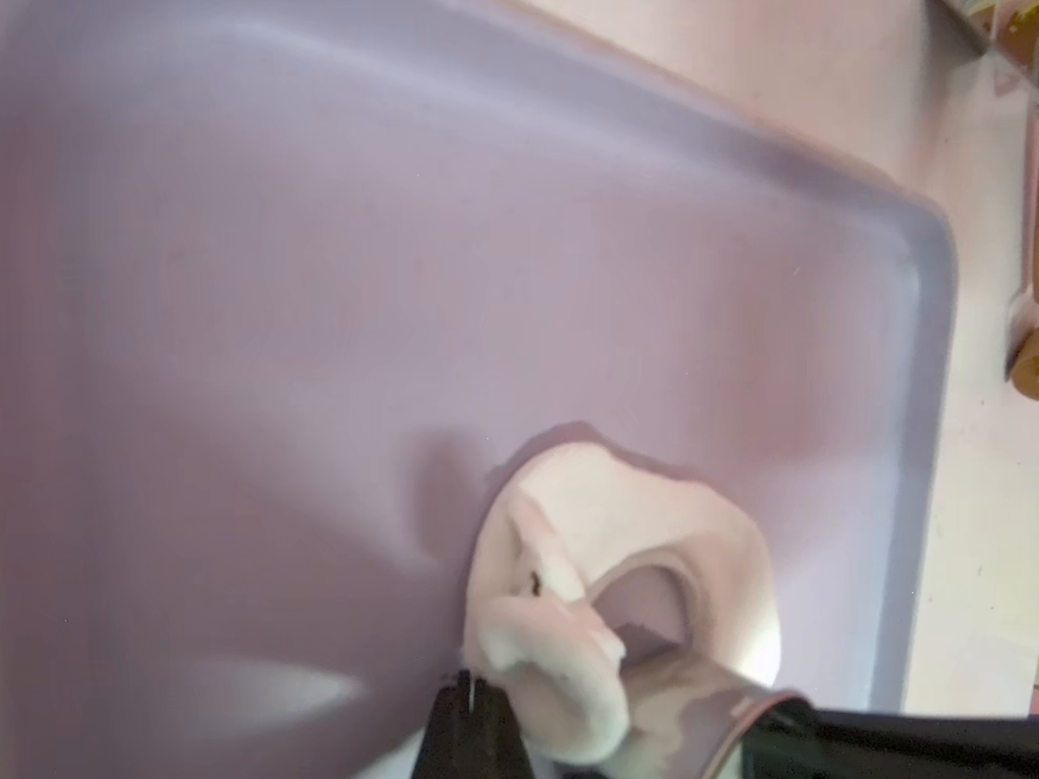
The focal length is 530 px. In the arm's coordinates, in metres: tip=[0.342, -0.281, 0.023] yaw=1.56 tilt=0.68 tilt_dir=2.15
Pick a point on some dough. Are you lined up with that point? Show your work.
Dough: at (533, 608)
Going straight down, the gripper lands at: (440, 693)
Offset right in the image: about 0.014 m
Offset up in the image: about 0.016 m
Image right, in the arm's axes = (cos(yaw), sin(yaw)) = (cos(1.56), sin(1.56)) = (0.011, 1.000)
Image up, in the arm's axes = (-sin(yaw), cos(yaw)) = (-1.000, 0.011)
Move = offset right * image right + offset up * image up = 0.014 * (0.011, 1.000) + 0.016 * (-1.000, 0.011) = (-0.016, 0.014) m
Target = tip + move = (0.342, -0.281) + (-0.016, 0.014) = (0.326, -0.267) m
Length of the move = sqrt((-0.016)^2 + 0.014^2) = 0.021 m
Lined up (within 0.02 m)? 0.021 >= 0.02, so no
